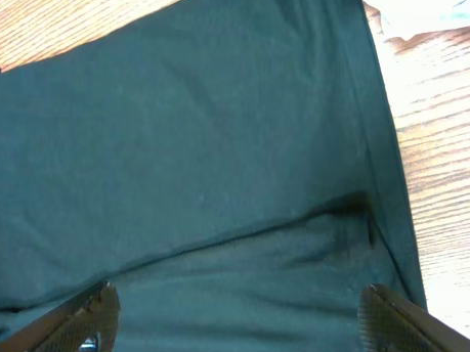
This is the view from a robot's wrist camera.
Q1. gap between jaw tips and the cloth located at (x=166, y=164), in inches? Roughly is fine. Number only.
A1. 9

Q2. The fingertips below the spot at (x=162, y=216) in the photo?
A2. yes

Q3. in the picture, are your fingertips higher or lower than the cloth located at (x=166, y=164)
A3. lower

